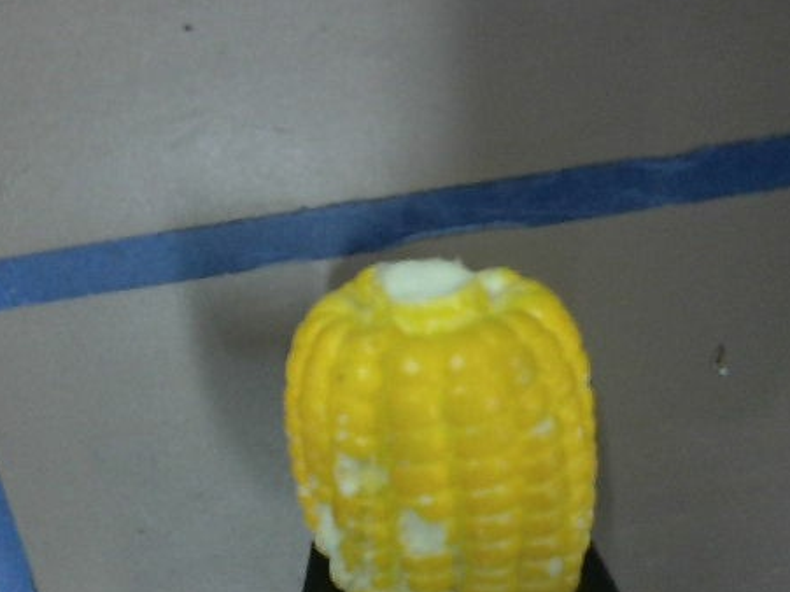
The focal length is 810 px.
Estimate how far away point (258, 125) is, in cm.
14.3
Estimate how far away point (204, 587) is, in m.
0.17
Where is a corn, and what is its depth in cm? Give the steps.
Position in the image: (438, 396)
Edges: (298, 486), (592, 486)
Size in the image = 592 − 298 = 294 px
Actual size ≈ 4.3 cm
Distance = focal length × actual size / size in the image = 810 × 4.3 / 294 = 11.8 cm
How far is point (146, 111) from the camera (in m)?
0.14
